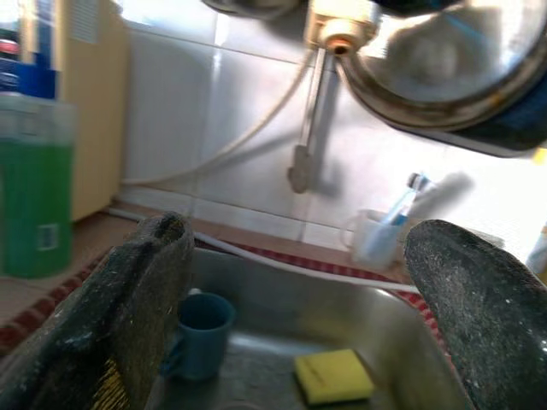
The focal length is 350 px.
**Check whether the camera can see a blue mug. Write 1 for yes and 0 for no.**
1

